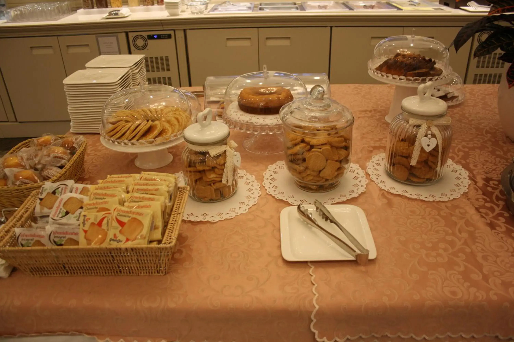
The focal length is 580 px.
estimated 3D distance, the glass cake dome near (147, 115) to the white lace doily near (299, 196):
0.54 m
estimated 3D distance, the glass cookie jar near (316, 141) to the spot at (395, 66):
0.60 m
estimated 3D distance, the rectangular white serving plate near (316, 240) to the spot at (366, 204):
0.22 m
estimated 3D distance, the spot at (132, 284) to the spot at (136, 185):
0.25 m
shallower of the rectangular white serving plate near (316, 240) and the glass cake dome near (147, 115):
the rectangular white serving plate
